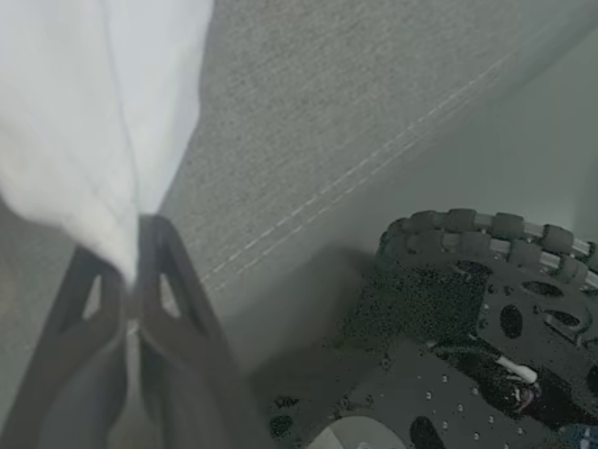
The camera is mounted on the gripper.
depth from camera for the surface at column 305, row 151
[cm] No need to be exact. Approximately 20 centimetres
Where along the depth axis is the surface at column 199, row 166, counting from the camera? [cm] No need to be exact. Approximately 17 centimetres
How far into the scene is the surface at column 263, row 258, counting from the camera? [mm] Approximately 182 millimetres
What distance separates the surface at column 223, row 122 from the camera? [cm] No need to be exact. Approximately 18 centimetres
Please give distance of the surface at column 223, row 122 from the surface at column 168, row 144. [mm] Approximately 62 millimetres
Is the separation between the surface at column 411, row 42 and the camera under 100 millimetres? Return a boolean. False
